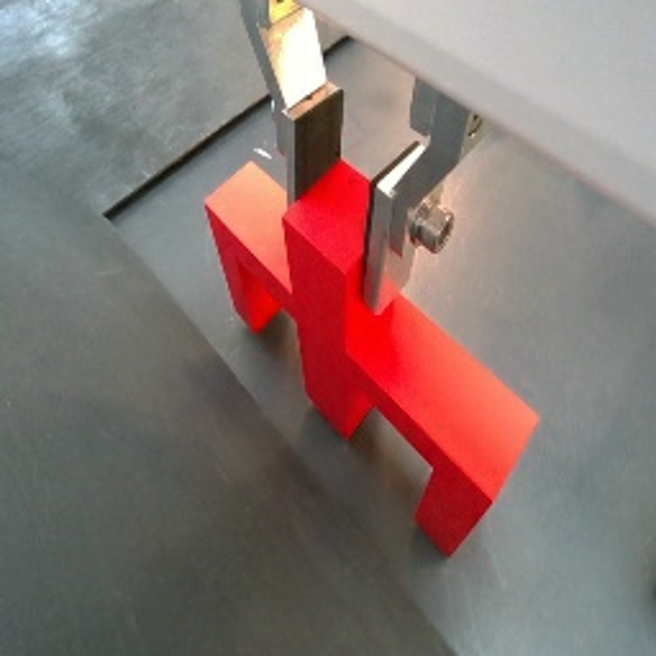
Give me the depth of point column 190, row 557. 12.4 cm.
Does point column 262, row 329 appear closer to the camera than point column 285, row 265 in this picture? No.
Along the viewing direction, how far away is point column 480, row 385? 15.4 cm.
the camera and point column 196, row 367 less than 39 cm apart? Yes.
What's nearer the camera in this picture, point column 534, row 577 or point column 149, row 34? Point column 534, row 577.
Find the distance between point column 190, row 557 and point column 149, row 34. 31.0 cm.
